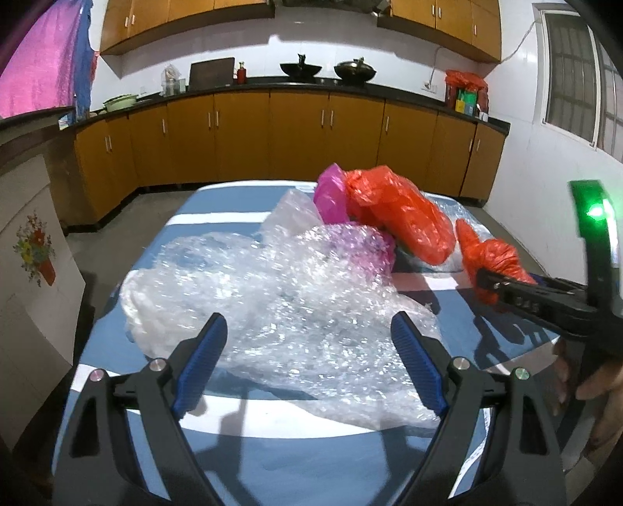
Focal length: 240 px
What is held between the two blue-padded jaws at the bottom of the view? Nothing, they're open
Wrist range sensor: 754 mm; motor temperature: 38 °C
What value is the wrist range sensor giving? The wrist range sensor reads 754 mm.
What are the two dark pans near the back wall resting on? The two pans are on the dark countertop above the brown cabinets.
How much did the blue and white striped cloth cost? Can't tell from the photo
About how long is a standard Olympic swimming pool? 50 metres
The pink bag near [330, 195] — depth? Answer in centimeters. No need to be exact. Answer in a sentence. Seen from the camera, the pink bag near [330, 195] lies at a depth of 23 centimeters.
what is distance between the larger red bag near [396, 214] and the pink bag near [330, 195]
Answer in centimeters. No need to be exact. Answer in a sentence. The real-world distance between the larger red bag near [396, 214] and the pink bag near [330, 195] is approximately 7 centimeters.
